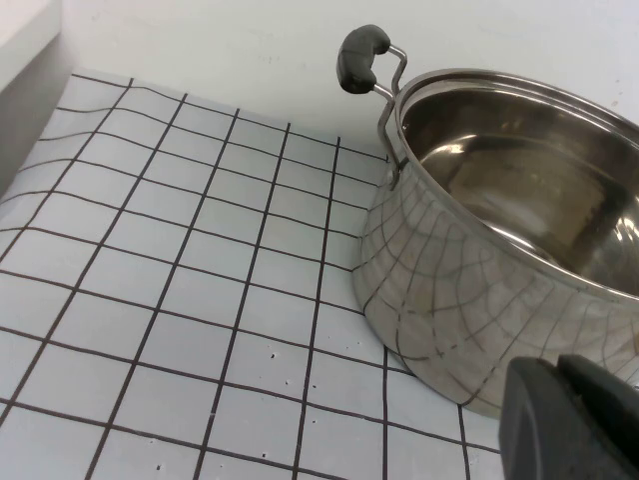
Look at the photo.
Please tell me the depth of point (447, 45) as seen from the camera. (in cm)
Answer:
Roughly 55.0 centimetres from the viewpoint.
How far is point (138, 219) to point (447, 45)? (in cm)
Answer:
~31.5 centimetres
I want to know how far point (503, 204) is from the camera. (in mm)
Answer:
521 millimetres.
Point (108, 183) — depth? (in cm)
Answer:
Approximately 47.7 centimetres.
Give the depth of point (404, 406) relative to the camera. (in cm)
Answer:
Close to 38.9 centimetres.
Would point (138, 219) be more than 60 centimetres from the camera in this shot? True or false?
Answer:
false
